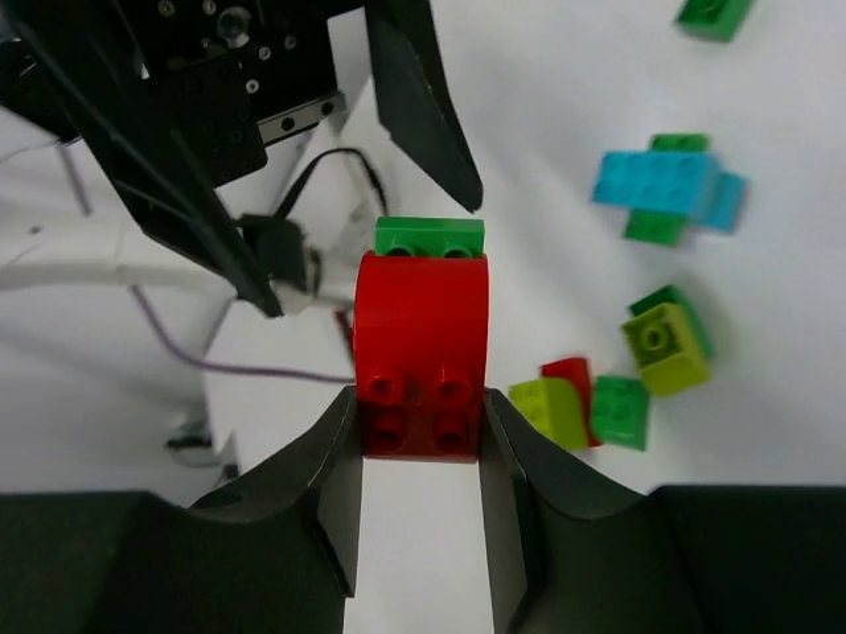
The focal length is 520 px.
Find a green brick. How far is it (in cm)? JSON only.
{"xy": [401, 237], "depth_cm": 14.4}
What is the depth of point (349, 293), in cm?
57.3
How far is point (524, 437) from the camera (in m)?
0.10
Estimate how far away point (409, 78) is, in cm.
20.5
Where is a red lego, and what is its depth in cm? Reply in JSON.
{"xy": [421, 307], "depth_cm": 12.1}
